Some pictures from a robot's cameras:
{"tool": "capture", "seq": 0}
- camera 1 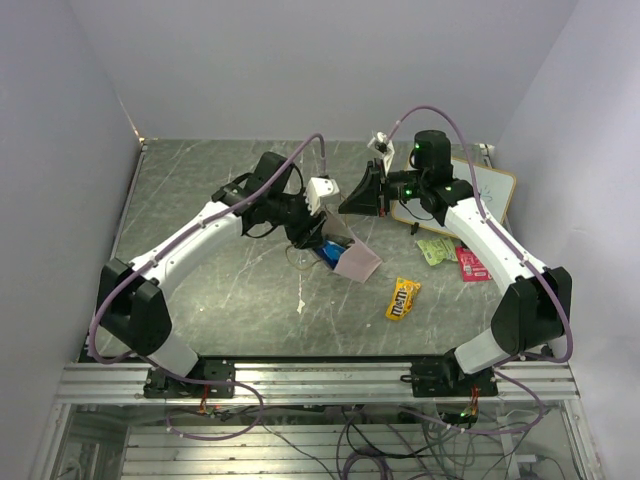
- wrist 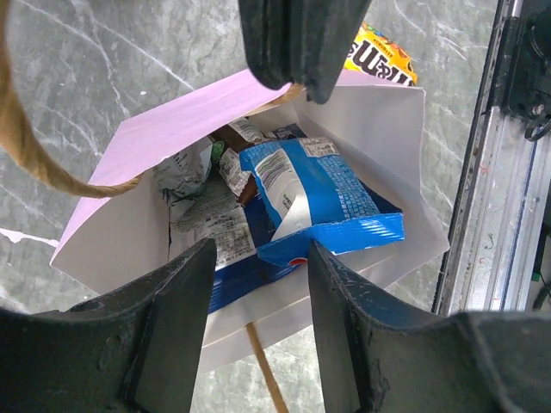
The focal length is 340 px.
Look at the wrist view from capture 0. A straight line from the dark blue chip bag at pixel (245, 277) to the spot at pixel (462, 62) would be 36.9 centimetres long.
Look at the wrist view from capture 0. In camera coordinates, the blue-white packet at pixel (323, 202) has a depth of 14.7 centimetres.
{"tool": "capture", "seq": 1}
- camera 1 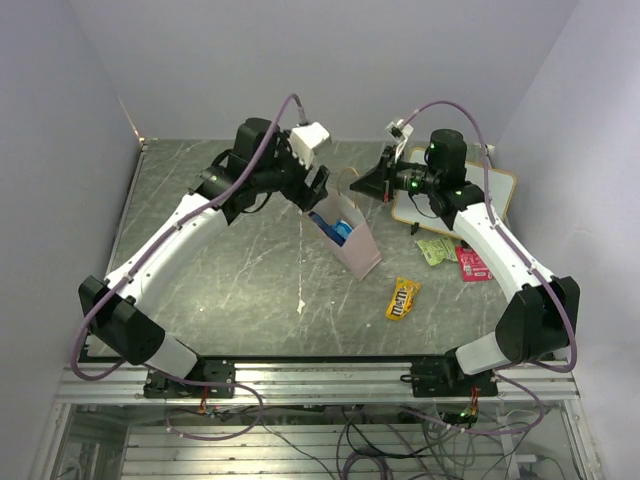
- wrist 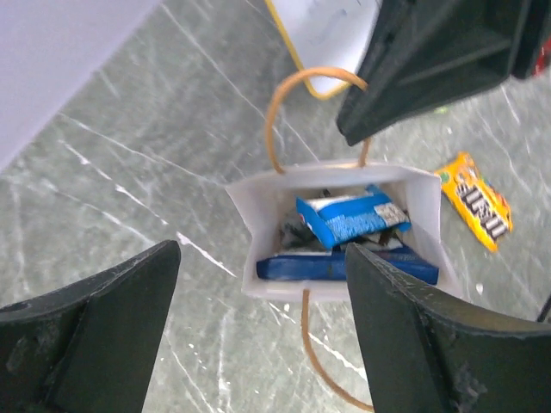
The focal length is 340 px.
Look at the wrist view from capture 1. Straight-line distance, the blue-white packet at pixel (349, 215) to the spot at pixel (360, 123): 14.5 centimetres.
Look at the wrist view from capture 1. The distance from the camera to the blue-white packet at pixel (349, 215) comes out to 30.1 centimetres.
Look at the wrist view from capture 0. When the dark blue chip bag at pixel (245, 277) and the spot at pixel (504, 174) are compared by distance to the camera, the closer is the dark blue chip bag at pixel (245, 277).
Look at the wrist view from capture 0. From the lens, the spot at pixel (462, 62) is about 38.0 centimetres away.
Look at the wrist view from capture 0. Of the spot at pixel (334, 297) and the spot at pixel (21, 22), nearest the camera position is the spot at pixel (334, 297).
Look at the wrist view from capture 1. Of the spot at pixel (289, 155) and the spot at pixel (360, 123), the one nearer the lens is the spot at pixel (360, 123).
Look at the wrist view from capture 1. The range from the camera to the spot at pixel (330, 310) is 42.3 centimetres.
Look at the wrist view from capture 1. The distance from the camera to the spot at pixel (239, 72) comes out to 51.2 centimetres.
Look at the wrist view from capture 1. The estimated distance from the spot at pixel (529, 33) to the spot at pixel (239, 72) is 42.4 centimetres.
